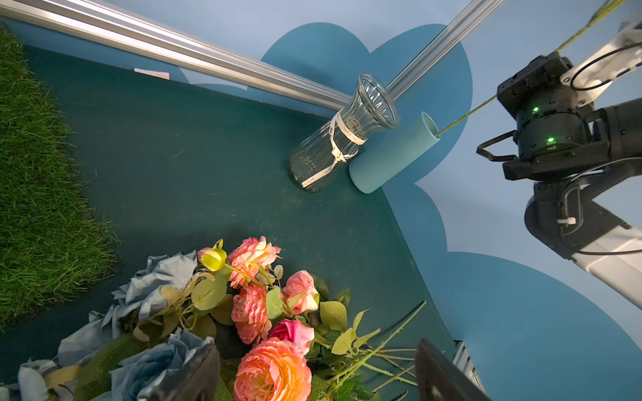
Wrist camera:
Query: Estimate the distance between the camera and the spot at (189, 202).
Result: Approx. 0.317 metres
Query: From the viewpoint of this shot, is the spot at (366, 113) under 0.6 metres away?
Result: Yep
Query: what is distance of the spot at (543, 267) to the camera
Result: Approx. 0.519 metres
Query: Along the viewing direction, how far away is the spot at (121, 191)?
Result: Approx. 0.272 metres
